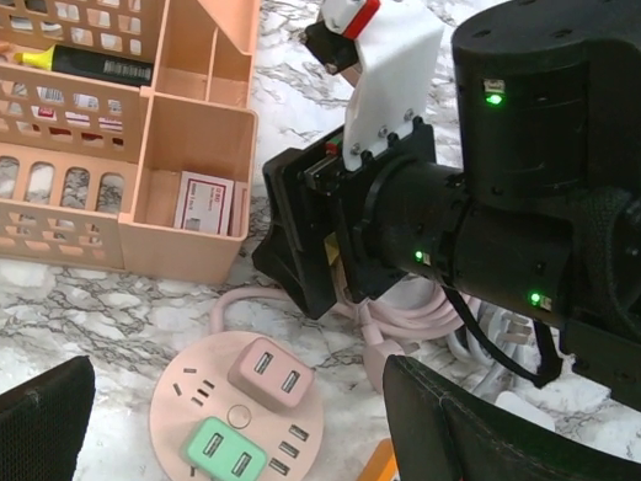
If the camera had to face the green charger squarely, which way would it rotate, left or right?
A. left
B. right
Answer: A
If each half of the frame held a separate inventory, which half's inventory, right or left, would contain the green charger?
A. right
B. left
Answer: B
